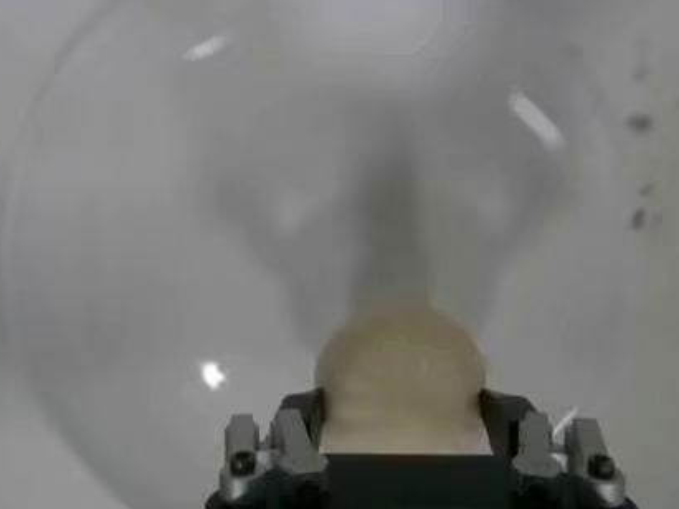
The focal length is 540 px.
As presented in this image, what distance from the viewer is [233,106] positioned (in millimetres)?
273

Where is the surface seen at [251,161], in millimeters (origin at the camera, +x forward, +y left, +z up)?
(276, 43, 46)

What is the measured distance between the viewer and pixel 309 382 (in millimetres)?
277

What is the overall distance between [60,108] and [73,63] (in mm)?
21

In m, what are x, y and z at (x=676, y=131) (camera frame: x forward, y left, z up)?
(0.293, -0.190, 0.069)

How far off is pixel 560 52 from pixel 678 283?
0.148 metres

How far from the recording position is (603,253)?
0.279 meters

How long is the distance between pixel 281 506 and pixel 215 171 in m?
0.178

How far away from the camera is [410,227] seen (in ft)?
0.931

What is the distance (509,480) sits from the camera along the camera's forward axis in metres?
0.147

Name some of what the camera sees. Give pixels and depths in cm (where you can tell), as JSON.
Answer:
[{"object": "plate", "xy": [142, 301], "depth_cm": 27.4}, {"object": "bun", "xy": [398, 374]}]

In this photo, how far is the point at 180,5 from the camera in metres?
0.257

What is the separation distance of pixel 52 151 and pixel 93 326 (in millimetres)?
83

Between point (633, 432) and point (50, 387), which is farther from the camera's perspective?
point (633, 432)

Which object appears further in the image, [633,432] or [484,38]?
[633,432]

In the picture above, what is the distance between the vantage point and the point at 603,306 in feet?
0.939

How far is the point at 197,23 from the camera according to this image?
26.1 centimetres
